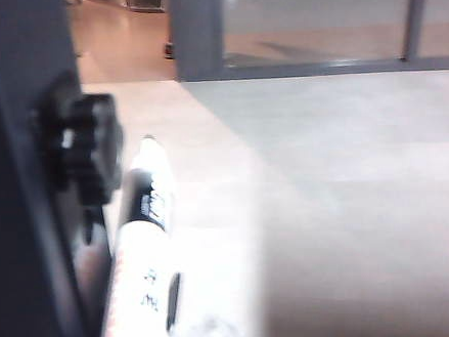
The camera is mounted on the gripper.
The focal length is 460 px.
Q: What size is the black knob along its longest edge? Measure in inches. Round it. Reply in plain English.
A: The actual length of the black knob is close to 1 inch.
